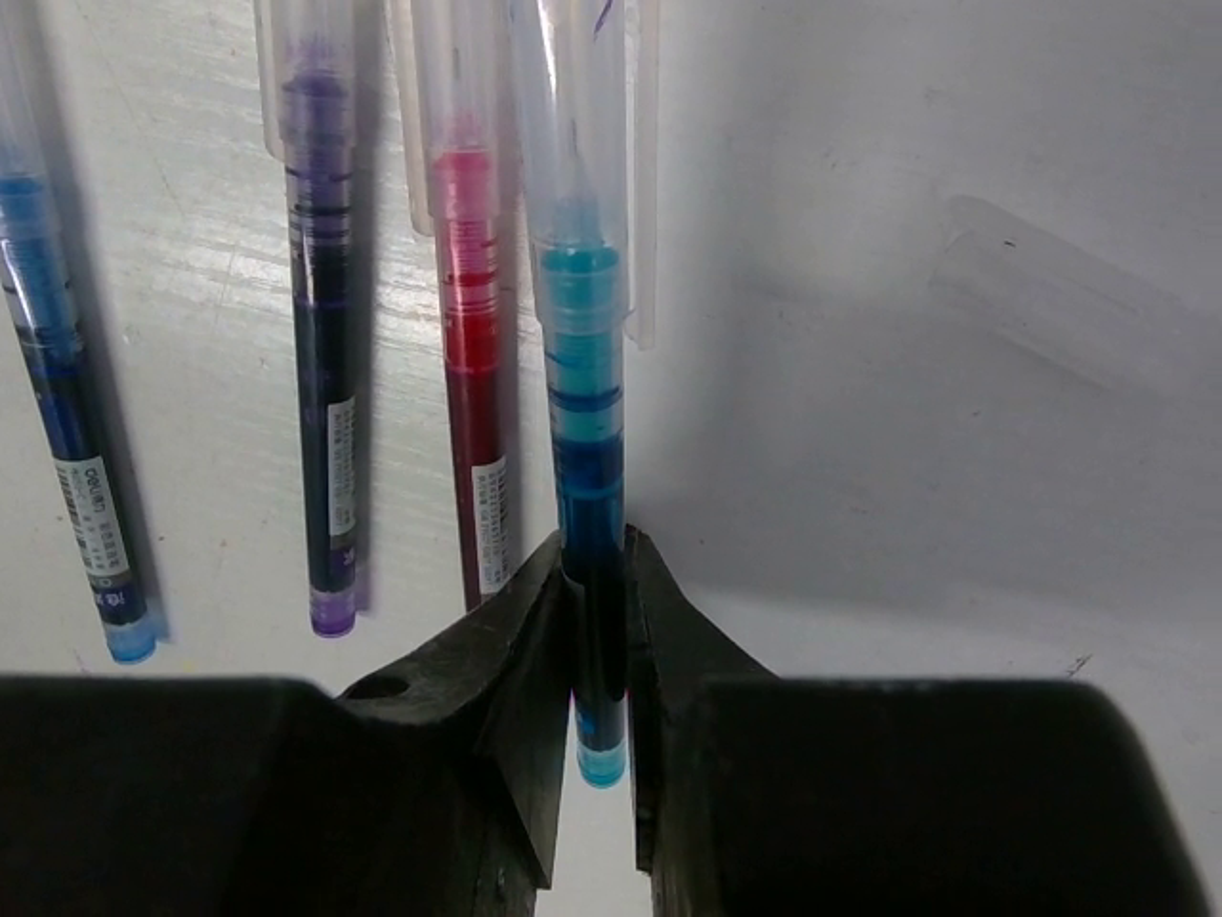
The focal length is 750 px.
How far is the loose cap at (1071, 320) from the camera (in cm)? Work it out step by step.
Physical span ≈ 1.7 cm
Opposite edges: (1050, 362), (1103, 260)
Span in pixels = √((1103 − 1050)² + (362 − 260)²) = 115 px
Distance from the camera = focal length × physical span / span in pixels = 750 × 1.7 / 115 = 11.1 cm
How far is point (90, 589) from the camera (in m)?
0.177
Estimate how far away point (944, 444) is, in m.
0.129
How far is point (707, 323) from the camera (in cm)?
12.4
